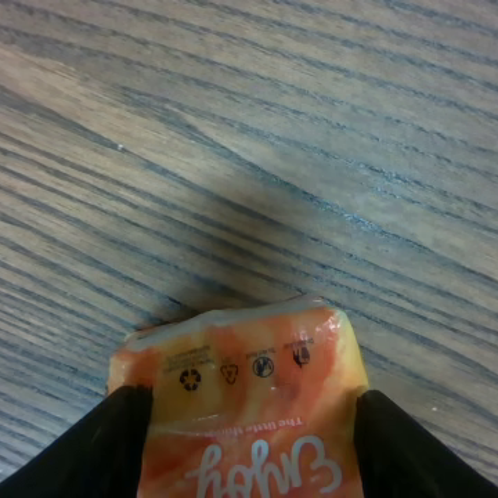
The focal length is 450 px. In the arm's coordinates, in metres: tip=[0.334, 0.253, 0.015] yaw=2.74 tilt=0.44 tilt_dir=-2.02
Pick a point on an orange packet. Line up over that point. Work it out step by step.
Orange packet: at (252, 372)
Spot straight below the gripper: (252, 411)
Offset right in the image ~ 0.000 m
Offset up in the image ~ 0.009 m
Image right, in the arm's axes = (cos(yaw), sin(yaw)) = (cos(2.74), sin(2.74)) = (-0.920, 0.391)
Image up, in the arm's axes = (-sin(yaw), cos(yaw)) = (-0.391, -0.920)
Move = offset right * image right + offset up * image up = 0.000 * (-0.920, 0.391) + 0.009 * (-0.391, -0.920) = (-0.004, -0.008) m
Goal = tip + move = (0.334, 0.253) + (-0.004, -0.008) = (0.330, 0.245) m
Distance to move = sqrt((-0.004)**2 + (-0.008)**2) = 0.009 m
Lined up before the move (within 0.02 m)? 0.009 < 0.02, so yes
